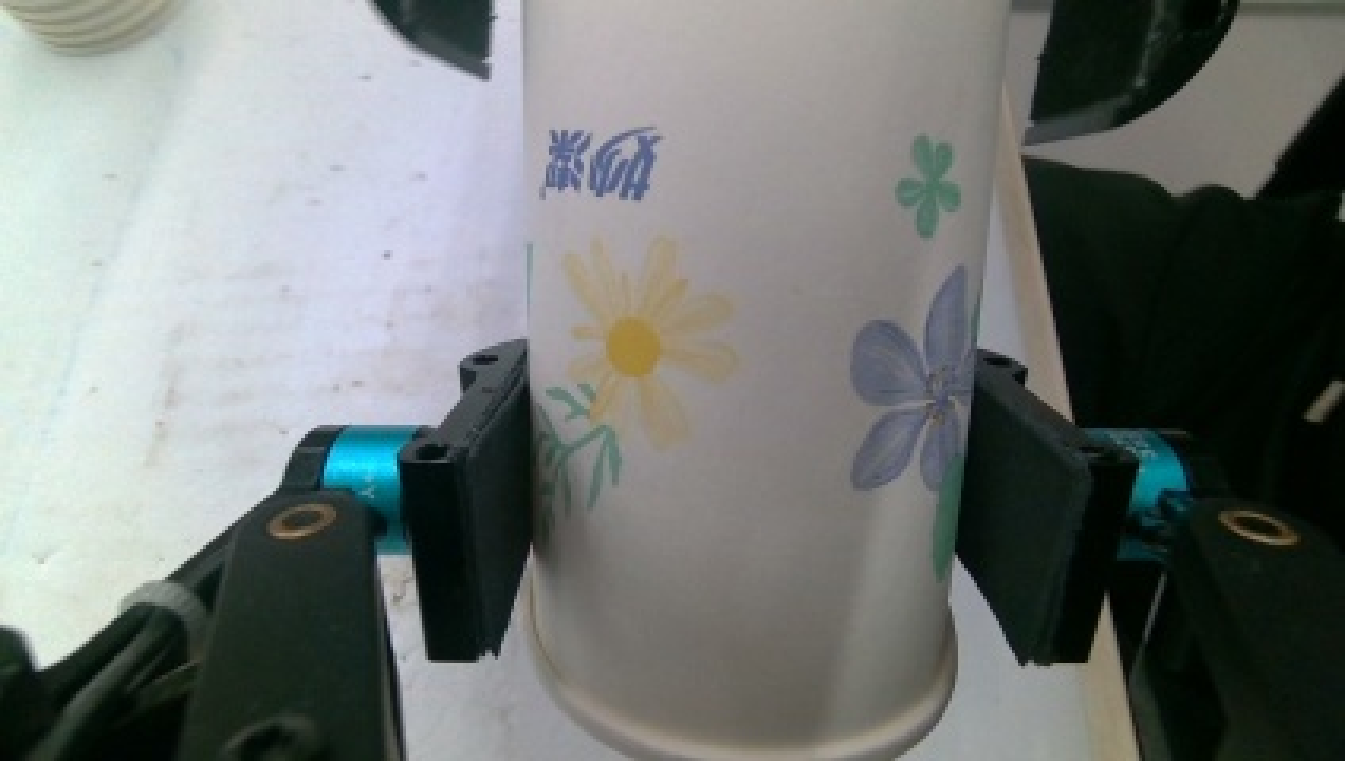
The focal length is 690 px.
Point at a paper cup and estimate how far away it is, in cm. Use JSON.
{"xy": [762, 131], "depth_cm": 6.5}
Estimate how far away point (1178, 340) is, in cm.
28.6
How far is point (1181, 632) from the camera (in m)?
0.067
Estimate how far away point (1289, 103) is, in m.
0.828
